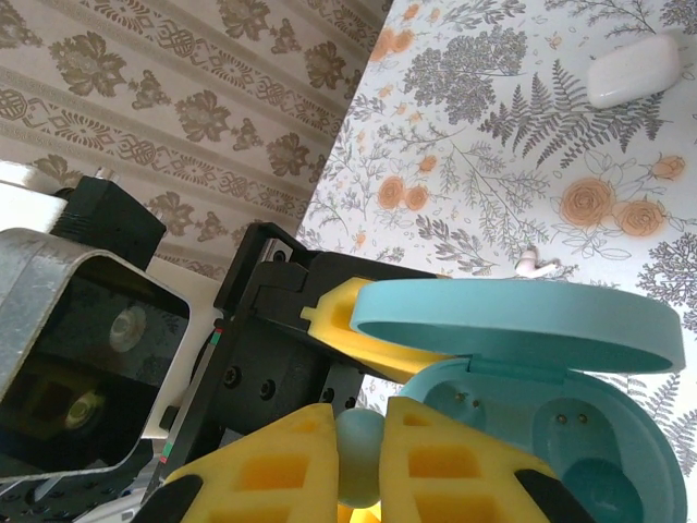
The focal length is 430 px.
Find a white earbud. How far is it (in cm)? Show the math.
Location: (526, 267)
Edges: (520, 258), (548, 273)
Size in the image = √((548 - 520)² + (273 - 258)²) = 32 px
Actual size ≈ 2.5 cm
Distance = focal length · actual size / size in the image = 430 · 2.5 / 32 = 33.6 cm
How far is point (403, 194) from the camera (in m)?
0.485
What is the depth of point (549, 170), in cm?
36.6
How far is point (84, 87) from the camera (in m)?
0.473
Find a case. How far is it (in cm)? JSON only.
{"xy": [455, 318], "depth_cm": 7.1}
